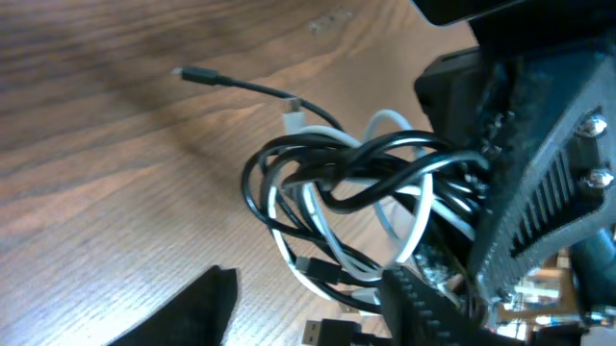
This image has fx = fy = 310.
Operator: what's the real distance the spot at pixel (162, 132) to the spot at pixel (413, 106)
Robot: approximately 35.0 centimetres
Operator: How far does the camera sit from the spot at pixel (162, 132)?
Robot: approximately 21.4 centimetres
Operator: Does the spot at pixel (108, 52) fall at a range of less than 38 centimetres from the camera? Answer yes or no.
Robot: yes
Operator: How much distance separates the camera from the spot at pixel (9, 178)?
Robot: approximately 16.0 centimetres
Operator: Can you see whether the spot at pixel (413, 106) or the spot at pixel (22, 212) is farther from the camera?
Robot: the spot at pixel (413, 106)
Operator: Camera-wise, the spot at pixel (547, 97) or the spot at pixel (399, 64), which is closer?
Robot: the spot at pixel (547, 97)
